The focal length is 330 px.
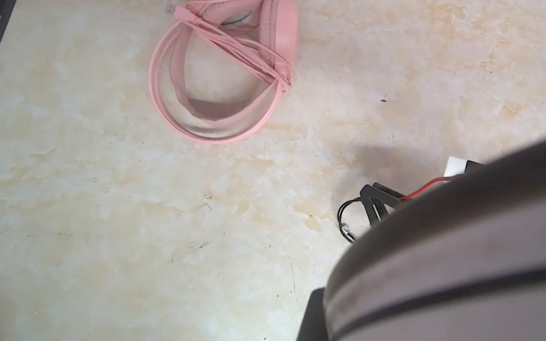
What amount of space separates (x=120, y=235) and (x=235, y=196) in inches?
5.63

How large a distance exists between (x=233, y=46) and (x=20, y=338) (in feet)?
1.273

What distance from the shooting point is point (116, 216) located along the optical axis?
0.476m

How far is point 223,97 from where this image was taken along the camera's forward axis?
49.9 centimetres

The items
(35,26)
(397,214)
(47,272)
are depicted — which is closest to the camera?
(397,214)

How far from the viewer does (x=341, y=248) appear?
483 mm

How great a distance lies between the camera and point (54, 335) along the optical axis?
46.1 centimetres

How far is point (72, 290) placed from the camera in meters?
0.467

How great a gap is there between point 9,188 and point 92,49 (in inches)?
7.33

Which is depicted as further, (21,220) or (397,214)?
(21,220)

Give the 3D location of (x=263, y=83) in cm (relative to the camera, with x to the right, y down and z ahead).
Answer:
(-1.2, -12.5, 50.5)

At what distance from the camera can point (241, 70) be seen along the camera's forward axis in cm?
50.5

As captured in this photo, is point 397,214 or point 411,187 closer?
point 397,214

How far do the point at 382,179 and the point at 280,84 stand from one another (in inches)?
8.05

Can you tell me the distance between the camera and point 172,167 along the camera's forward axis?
48.6 centimetres

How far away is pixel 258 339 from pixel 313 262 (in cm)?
10.8

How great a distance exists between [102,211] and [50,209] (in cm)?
5.5

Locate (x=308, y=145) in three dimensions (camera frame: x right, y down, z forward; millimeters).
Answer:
(55, -37, 497)

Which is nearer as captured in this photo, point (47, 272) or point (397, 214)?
point (397, 214)

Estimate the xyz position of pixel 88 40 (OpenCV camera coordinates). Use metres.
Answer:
(-0.249, -0.172, 0.499)

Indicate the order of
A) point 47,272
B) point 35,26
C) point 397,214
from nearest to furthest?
point 397,214 → point 47,272 → point 35,26

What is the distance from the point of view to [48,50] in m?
0.495

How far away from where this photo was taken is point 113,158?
0.484 meters
